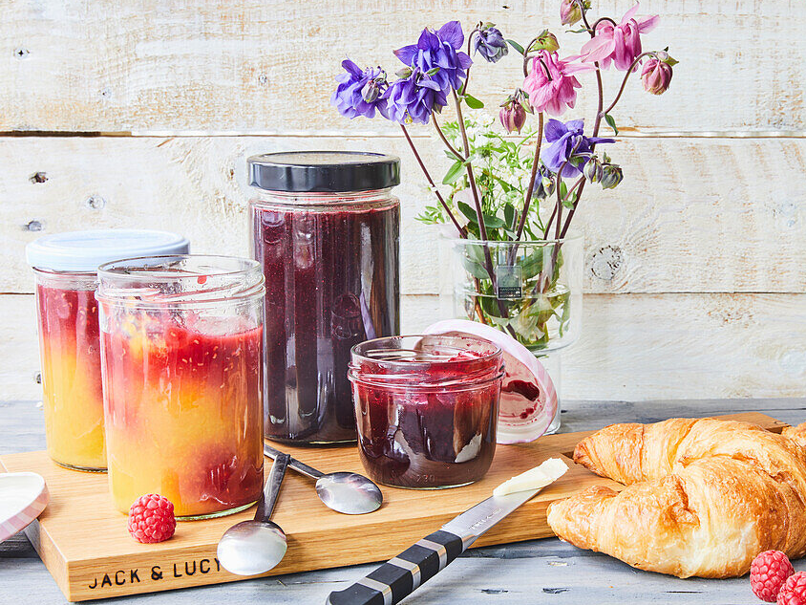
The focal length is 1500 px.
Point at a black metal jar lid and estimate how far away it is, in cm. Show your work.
Location: (324, 171)
Edge pixels: (249, 171), (400, 171)
Size in pixels = 400 - 249 = 151 px
True size ~ 8.7 cm
Depth = focal length * true size / size in pixels = 1500 * 8.7 / 151 = 86.4 cm
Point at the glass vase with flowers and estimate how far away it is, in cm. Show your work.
Location: (512, 158)
Edge pixels: (512, 41), (553, 429)
Size in pixels = sqrt((553 - 512)**2 + (429 - 41)**2) = 390 px
True size ~ 24.1 cm
Depth = focal length * true size / size in pixels = 1500 * 24.1 / 390 = 92.7 cm
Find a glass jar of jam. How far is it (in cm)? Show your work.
Location: (322, 281)
Edge pixels: (308, 442), (332, 152)
Size in pixels = sqrt((332 - 308)**2 + (442 - 152)**2) = 291 px
True size ~ 17.1 cm
Depth = focal length * true size / size in pixels = 1500 * 17.1 / 291 = 88.1 cm
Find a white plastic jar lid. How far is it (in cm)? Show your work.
Location: (101, 247)
Edge pixels: (25, 255), (187, 241)
Size in pixels = sqrt((187 - 25)**2 + (255 - 241)**2) = 163 px
True size ~ 9.0 cm
Depth = focal length * true size / size in pixels = 1500 * 9.0 / 163 = 82.8 cm
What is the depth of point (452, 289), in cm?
95.6
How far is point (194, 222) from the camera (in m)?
1.09
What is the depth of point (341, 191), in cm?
85.8
